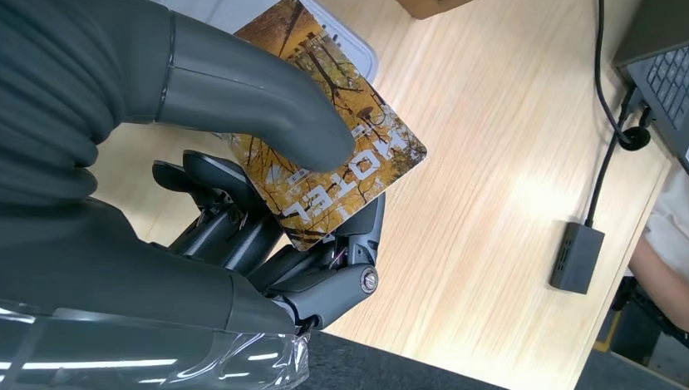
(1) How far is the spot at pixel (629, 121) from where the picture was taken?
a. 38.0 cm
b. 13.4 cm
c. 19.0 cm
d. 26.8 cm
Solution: a. 38.0 cm
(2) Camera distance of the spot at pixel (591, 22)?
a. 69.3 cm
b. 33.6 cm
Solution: b. 33.6 cm
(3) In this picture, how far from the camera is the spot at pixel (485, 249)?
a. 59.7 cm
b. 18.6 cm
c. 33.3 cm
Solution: c. 33.3 cm
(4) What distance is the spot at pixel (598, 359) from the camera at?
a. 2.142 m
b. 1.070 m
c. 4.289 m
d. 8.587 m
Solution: a. 2.142 m
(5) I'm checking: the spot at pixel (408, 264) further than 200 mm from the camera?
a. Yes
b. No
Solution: a. Yes
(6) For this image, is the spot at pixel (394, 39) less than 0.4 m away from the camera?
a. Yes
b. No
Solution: a. Yes
